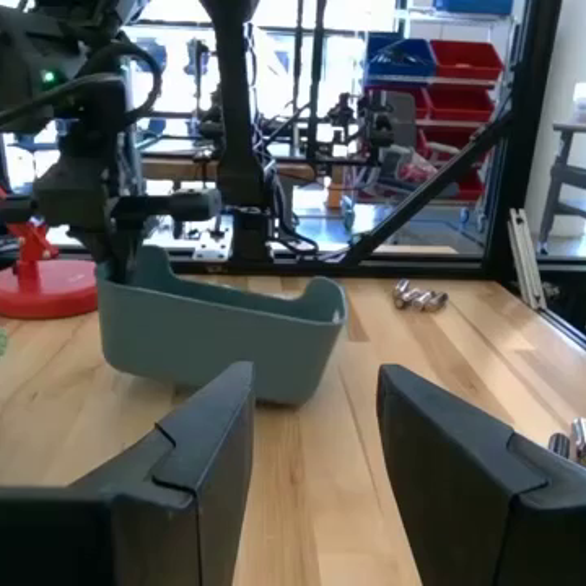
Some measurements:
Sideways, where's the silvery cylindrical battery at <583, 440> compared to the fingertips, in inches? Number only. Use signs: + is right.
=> +8.6
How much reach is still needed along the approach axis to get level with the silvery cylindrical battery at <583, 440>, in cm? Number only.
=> 23.2
